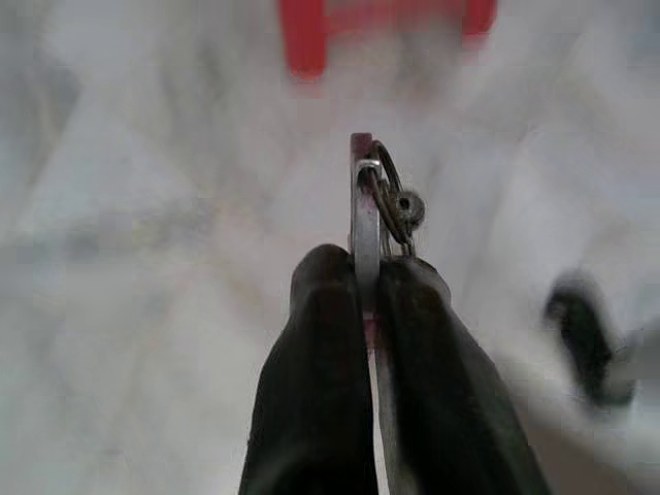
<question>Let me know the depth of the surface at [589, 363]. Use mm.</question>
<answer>591 millimeters</answer>
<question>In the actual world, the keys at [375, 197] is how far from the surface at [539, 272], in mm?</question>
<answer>609 millimeters</answer>
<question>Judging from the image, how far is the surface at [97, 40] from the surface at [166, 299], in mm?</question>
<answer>573 millimeters</answer>
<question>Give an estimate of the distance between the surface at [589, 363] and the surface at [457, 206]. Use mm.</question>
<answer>292 millimeters</answer>
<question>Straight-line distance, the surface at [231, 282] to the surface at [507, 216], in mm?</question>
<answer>439 millimeters</answer>
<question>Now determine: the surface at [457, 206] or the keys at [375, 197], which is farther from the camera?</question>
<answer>The surface at [457, 206]</answer>
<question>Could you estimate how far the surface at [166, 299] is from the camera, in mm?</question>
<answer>671 millimeters</answer>
